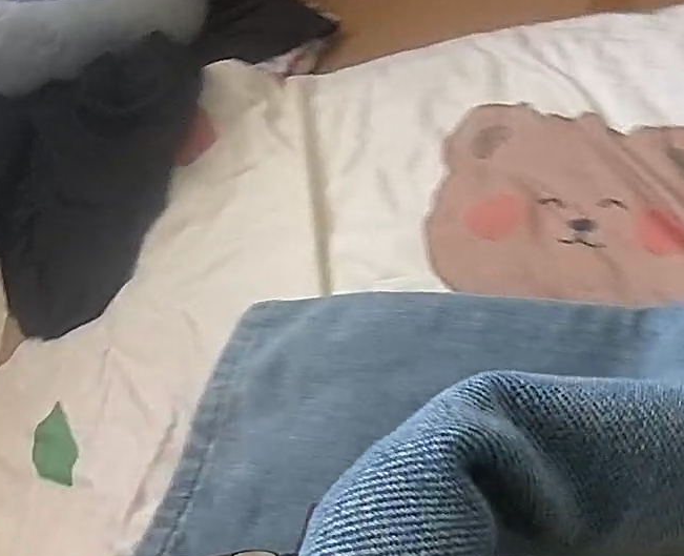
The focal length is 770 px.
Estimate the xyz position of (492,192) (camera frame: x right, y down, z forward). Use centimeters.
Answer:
(9.5, -5.5, 49.6)

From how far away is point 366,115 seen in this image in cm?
60.5

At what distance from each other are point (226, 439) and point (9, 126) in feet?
1.39

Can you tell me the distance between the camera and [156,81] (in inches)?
24.17

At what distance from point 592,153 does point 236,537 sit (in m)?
0.31

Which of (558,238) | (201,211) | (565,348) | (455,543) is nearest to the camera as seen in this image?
(455,543)

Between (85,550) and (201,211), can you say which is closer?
(85,550)

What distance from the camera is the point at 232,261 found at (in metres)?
0.57

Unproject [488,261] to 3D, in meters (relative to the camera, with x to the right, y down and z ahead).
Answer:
(0.087, -0.010, 0.466)

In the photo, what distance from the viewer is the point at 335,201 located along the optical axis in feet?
1.84

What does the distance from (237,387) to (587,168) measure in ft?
0.82

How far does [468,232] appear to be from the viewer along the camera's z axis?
0.49 meters

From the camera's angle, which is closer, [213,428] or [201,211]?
[213,428]

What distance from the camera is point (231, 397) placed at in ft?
1.38

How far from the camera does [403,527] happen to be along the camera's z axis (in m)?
0.08

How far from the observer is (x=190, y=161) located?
63.0cm

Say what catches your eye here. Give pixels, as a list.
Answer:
- jeans (654, 406)

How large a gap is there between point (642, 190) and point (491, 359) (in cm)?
15.4
